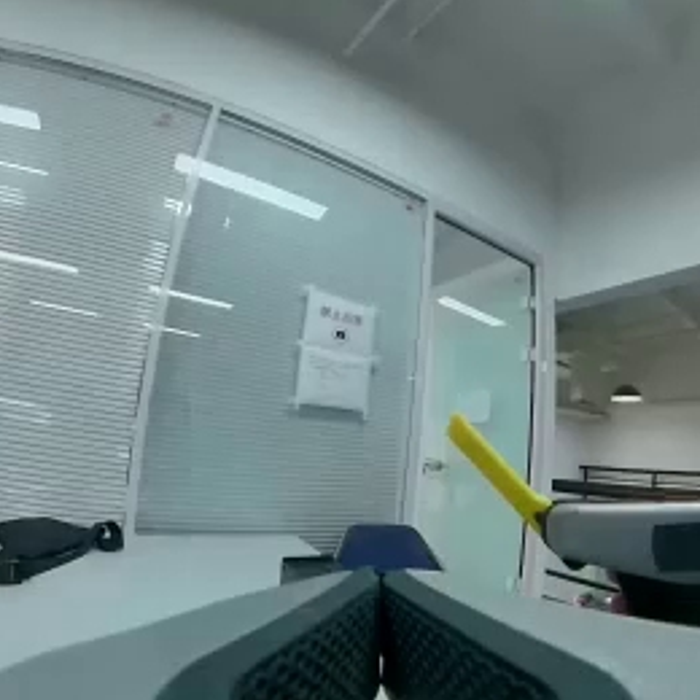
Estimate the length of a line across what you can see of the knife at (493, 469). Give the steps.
Real size ≈ 6.4 cm
Endpoints: (451, 427), (542, 518)
Apparent size = √((542 − 451)² + (518 − 427)²) = 129 px
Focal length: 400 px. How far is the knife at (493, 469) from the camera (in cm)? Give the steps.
Distance from the camera = focal length × real size / apparent size = 400 × 6.4 / 129 = 19.8 cm
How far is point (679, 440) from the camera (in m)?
4.748
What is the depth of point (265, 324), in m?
1.443
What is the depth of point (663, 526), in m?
0.136
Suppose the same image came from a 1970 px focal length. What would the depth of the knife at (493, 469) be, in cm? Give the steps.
Distance from the camera = focal length × real size / apparent size = 1970 × 6.4 / 129 = 97.7 cm
